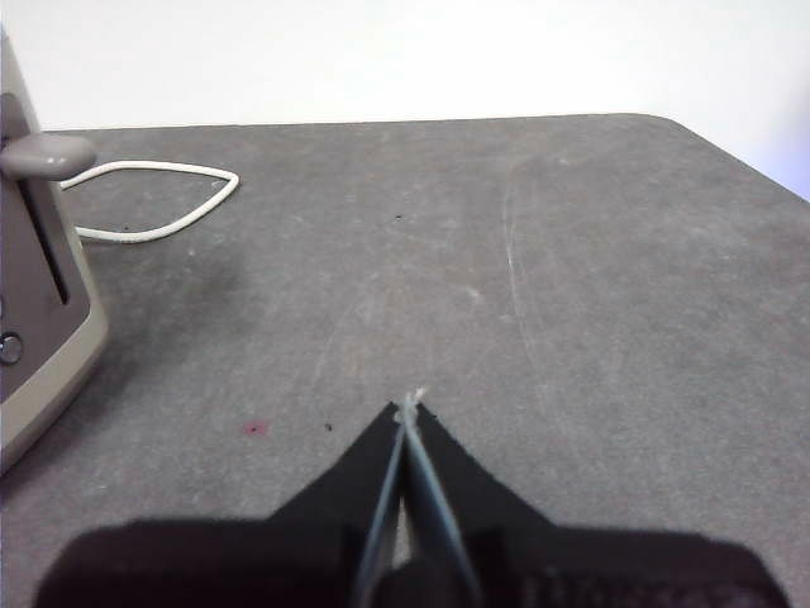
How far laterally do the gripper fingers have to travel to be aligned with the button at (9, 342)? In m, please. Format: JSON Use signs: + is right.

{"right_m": -0.169}

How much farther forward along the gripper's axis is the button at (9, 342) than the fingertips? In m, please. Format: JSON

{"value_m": 0.102}

